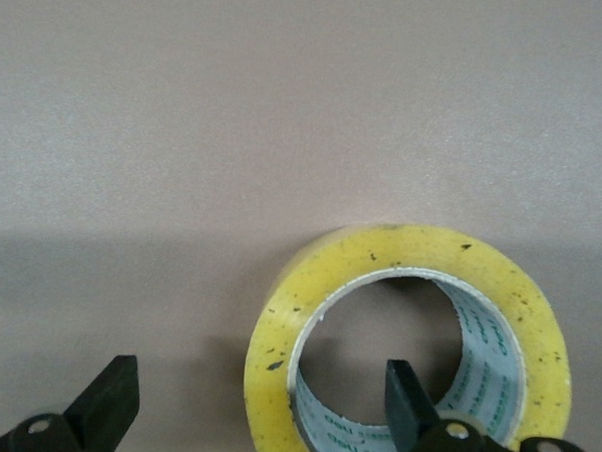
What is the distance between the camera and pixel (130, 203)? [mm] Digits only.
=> 185
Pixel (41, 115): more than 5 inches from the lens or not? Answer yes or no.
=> Yes
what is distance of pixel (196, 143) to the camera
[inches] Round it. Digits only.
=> 7
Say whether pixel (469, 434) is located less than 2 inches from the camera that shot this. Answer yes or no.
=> No
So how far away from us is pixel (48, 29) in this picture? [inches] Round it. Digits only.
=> 7
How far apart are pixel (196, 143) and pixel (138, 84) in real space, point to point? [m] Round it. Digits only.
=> 0.04
